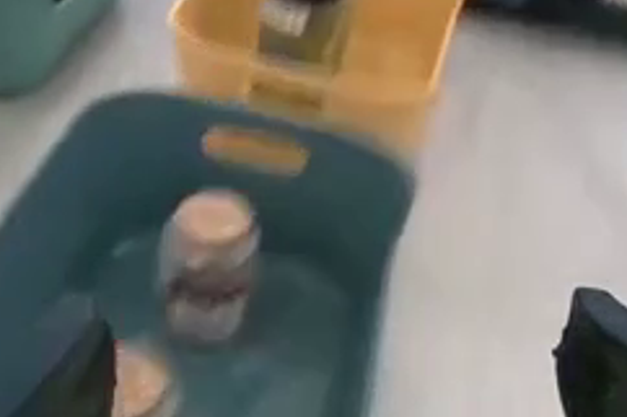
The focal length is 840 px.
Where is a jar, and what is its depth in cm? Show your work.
Pixel: (211, 236)
Edges: (162, 260), (255, 272)
Apparent size = sqrt((255 - 162)^2 + (272 - 260)^2) = 94 px
Physical size ≈ 3.8 cm
Depth = focal length * physical size / apparent size = 840 * 3.8 / 94 = 34.0 cm
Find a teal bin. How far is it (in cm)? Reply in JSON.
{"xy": [27, 45], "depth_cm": 46.6}
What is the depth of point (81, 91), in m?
0.506
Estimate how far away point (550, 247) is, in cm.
44.5
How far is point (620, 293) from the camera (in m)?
0.424
